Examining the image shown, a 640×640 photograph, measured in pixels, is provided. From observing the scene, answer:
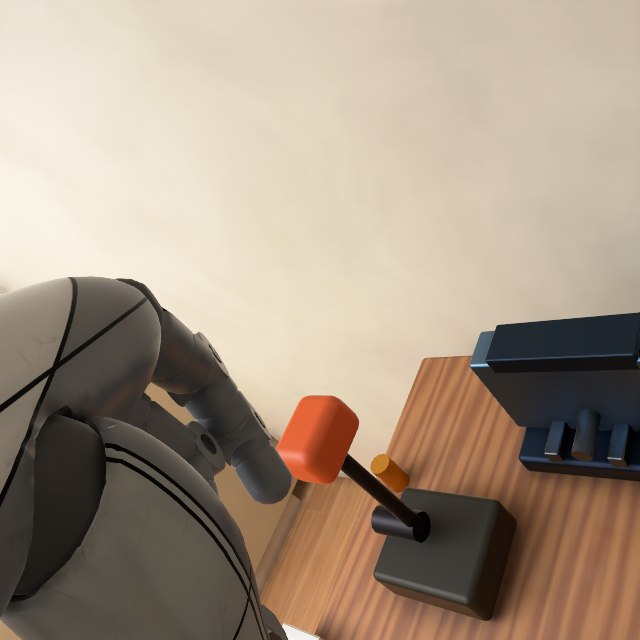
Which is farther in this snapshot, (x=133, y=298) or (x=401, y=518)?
(x=401, y=518)

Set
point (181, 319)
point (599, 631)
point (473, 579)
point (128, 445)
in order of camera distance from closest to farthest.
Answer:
point (128, 445), point (599, 631), point (473, 579), point (181, 319)

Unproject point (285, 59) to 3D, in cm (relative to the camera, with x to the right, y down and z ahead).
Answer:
(-4.8, -35.9, 83.9)

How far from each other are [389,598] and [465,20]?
76.3 centimetres

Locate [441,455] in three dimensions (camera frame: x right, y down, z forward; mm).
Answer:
(195, 218, 979)

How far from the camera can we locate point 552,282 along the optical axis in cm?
97.4

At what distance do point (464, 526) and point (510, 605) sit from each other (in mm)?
106

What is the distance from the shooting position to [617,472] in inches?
29.78

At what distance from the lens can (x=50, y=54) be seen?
103.2 cm

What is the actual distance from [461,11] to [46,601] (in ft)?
2.44

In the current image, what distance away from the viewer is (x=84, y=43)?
0.98 meters

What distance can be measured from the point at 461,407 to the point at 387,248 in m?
0.30

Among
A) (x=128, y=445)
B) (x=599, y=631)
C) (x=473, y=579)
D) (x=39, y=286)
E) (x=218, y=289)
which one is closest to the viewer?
(x=128, y=445)

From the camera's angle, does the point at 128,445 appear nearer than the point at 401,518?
Yes

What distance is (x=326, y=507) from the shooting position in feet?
7.21

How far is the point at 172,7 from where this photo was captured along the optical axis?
2.780 feet

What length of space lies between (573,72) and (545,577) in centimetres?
60.3

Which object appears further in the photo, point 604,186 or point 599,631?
point 604,186

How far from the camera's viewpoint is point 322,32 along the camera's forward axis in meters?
0.78

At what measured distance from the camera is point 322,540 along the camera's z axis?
83.01 inches

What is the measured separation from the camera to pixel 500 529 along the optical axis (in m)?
0.79

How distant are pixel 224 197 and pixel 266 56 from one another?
1.153 ft

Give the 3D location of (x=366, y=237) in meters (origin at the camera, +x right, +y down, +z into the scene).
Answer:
(0.082, -0.146, 1.076)
